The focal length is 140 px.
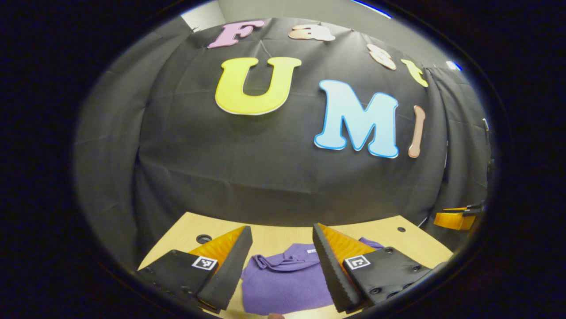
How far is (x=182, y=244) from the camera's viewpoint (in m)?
0.305

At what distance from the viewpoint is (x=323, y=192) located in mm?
538

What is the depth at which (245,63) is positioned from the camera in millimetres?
477

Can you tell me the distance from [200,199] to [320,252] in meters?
0.622

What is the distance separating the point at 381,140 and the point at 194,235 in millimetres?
856

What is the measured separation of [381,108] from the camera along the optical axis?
475mm

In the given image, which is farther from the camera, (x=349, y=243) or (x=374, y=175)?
(x=374, y=175)

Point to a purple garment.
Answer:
(284, 285)

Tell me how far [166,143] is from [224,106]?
1.199 feet

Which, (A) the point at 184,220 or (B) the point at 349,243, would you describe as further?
(A) the point at 184,220

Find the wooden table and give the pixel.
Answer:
(413, 241)

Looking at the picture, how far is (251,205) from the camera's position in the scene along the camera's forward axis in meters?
0.546

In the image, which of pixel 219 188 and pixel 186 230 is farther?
pixel 219 188

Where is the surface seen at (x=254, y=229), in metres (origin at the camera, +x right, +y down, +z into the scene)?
(-0.119, 0.305, 0.509)

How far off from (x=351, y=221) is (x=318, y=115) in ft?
1.870

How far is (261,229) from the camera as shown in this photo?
1.682ft

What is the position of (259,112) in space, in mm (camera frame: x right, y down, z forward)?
(-90, -220, 505)

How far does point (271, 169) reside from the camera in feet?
1.728

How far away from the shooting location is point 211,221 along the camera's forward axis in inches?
19.29
